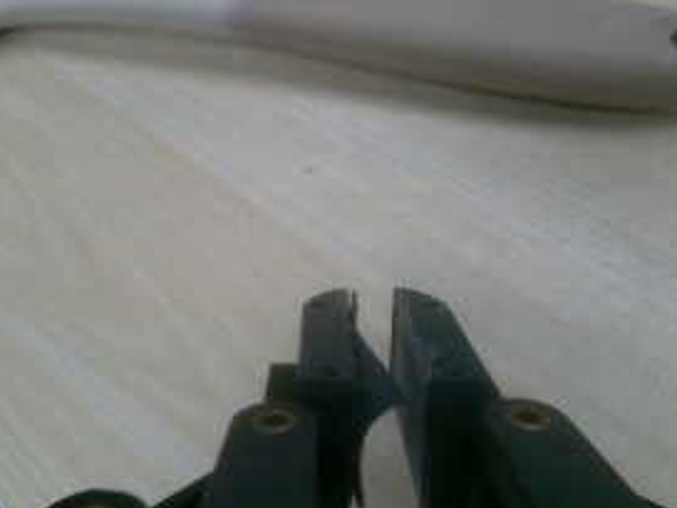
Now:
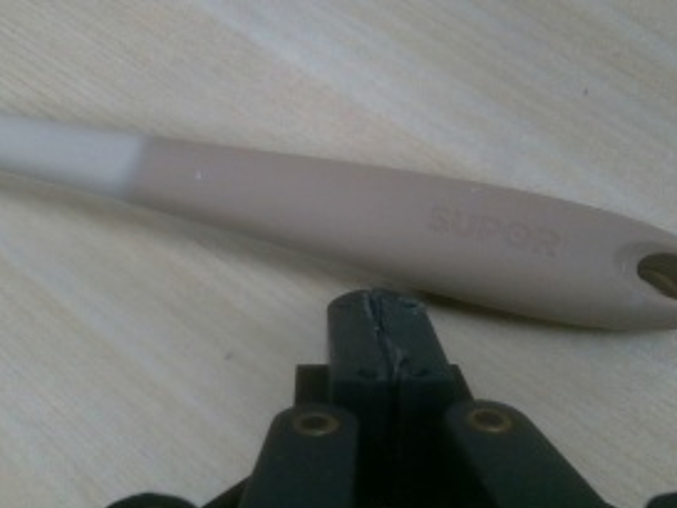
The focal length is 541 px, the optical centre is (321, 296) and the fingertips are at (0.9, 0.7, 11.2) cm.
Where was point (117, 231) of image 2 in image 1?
[217, 81]
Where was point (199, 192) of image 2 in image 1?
[292, 11]
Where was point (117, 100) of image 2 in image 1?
out of view
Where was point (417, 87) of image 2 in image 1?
out of view
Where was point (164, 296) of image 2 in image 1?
[253, 128]
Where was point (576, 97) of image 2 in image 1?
out of view
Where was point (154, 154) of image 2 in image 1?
out of view
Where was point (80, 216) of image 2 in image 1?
[186, 73]
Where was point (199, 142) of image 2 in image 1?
out of view
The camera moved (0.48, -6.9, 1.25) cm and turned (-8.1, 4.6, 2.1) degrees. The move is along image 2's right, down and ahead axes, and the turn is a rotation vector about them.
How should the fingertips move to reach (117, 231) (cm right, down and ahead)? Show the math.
Same point in image 1: (217, 81)
Lens distortion: small
With the camera's turn undone = (217, 81) rotated by (8.1, -4.6, -2.1) degrees = (152, -14)
Parallax in y = -14 − 231 = -245 px
Pixels from centre = -14 − 296 = -310 px
Depth = (focal length × move down − pixels from centre × move ahead) / parallax = (541 × (-6.9) − (-310) × 1.25) / (-245) = (-3732.9 − (-387.5)) / (-245) = -3345.4 / (-245) = 13.7 cm
Right of the camera = (x − centre x) × depth / focal length = (117 − 321) × 13.7 / 541 = -5.2 cm
Down from the camera = (y − centre y) × depth / focal length = (231 − 296) × 13.7 / 541 = -1.6 cm
From the fingertips = (right, down, depth) − fingertips = (-5.2, -1.6, 13.7) − (0.9, 0.7, 11.2) = (-6.1, -2.3, 2.5) cm
Between the fingers? no
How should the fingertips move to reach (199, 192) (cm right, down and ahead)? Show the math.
Same point in image 1: (292, 11)
Lens distortion: small
With the camera's turn undone = (292, 11) rotated by (8.1, -4.6, -2.1) degrees = (230, -96)
Parallax in y = -96 − 192 = -288 px
Pixels from centre = -96 − 296 = -392 px
Depth = (focal length × move down − pixels from centre × move ahead) / parallax = (541 × (-6.9) − (-392) × 1.25) / (-288) = (-3732.9 − (-490)) / (-288) = -3242.9 / (-288) = 11.3 cm
Right of the camera = (x − centre x) × depth / focal length = (199 − 321) × 11.3 / 541 = -2.5 cm
Down from the camera = (y − centre y) × depth / focal length = (192 − 296) × 11.3 / 541 = -2.2 cm
From the fingertips = (right, down, depth) − fingertips = (-2.5, -2.2, 11.3) − (0.9, 0.7, 11.2) = (-3.4, -2.9, 0.1) cm
Between the fingers? no
